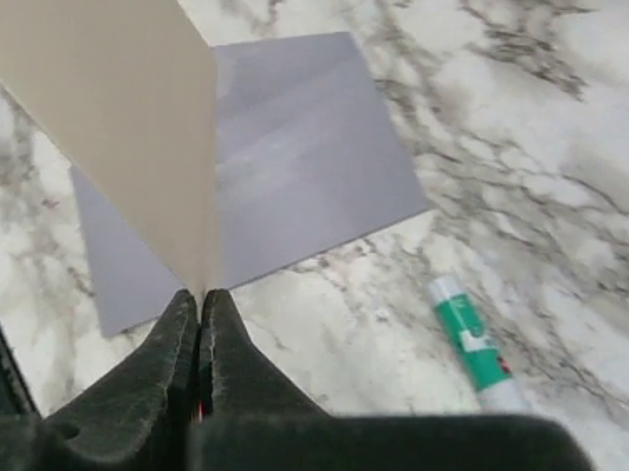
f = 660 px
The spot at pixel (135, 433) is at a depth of 2.8 inches.
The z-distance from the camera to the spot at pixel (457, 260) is 14.8 inches.
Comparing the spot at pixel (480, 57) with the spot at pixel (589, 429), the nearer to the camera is the spot at pixel (589, 429).
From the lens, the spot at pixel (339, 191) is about 15.9 inches away.
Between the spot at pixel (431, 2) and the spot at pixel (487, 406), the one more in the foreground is the spot at pixel (487, 406).
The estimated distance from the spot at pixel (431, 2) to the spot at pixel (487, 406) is 9.8 inches.
